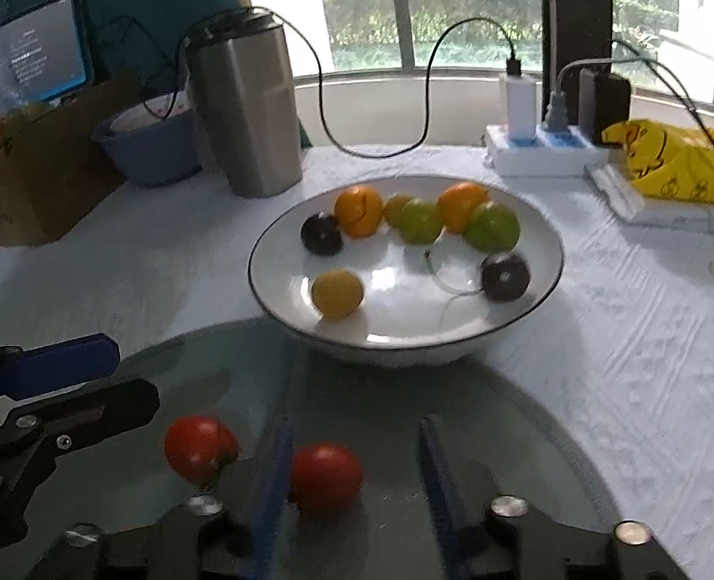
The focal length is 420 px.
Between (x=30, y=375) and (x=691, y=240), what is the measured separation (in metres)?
0.408

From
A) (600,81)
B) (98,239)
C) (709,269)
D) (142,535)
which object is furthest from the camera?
(98,239)

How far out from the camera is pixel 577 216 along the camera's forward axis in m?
0.286

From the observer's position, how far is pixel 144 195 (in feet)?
1.398

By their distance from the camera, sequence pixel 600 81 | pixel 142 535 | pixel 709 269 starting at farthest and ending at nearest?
pixel 600 81 → pixel 709 269 → pixel 142 535

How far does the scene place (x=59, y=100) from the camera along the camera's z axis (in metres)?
0.395

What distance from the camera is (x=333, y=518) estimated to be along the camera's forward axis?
0.476ft

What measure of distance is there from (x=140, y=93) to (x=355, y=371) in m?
0.507

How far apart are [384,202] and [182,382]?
17.3 centimetres

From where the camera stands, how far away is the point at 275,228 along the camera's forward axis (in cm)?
26.6

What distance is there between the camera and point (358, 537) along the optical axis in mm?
138

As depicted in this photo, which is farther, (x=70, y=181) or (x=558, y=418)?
(x=70, y=181)

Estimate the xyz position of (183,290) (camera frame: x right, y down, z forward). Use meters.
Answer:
(-0.121, -0.001, 0.278)

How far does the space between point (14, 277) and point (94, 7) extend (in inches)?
15.34

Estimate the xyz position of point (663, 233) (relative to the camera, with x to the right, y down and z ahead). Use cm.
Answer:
(23.1, -4.6, 25.5)

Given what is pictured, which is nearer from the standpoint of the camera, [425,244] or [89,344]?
[89,344]

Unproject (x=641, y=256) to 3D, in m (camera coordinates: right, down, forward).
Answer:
(0.194, -0.026, 0.241)

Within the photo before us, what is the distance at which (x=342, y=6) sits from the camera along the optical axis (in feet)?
5.267

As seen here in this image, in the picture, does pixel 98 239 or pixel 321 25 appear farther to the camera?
pixel 321 25

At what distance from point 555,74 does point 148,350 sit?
0.464 m

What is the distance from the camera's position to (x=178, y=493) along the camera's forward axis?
159mm

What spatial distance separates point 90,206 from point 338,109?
1.623 metres

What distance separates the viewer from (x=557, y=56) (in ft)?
1.195
